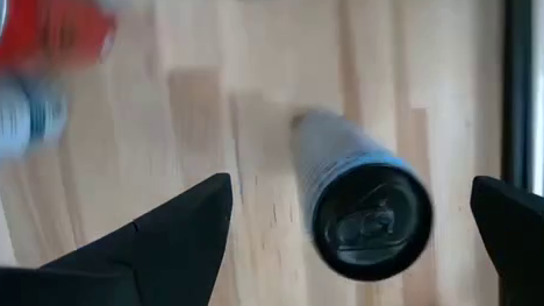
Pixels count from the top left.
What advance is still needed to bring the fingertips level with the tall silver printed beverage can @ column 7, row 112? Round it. 10 centimeters
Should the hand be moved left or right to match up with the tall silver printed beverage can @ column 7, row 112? left
